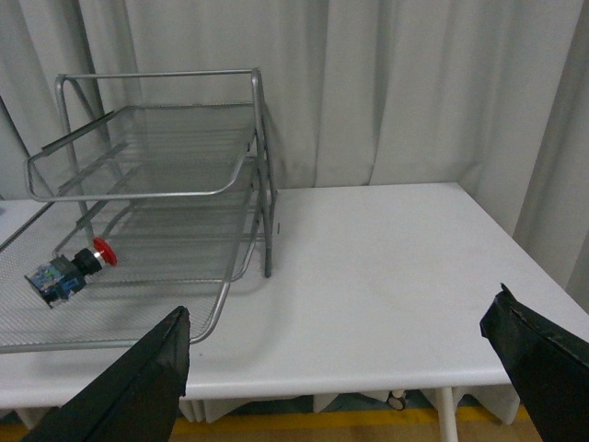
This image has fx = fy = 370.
1. is the camera less than 100 cm away from the surface at (396, 202)
Yes
2. how far is the surface at (349, 99) from the surface at (364, 334) in real life
Measure in centimetres.
42.5 cm
3. What distance is there between the surface at (396, 202) and the surface at (537, 112), in centimetres?
28.6 cm
4. how far away is the surface at (537, 112) from the camera in this shot
Measure in centimetres.
64.1 cm
5. Need depth of the surface at (167, 98) from the camera. Measure in centimetres.
64.9 cm
